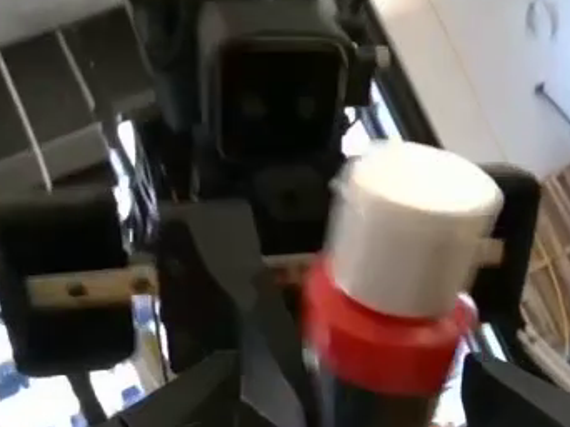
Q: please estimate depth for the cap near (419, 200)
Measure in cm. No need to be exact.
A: About 9 cm.
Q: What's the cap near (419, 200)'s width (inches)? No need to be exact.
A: roughly 1 in
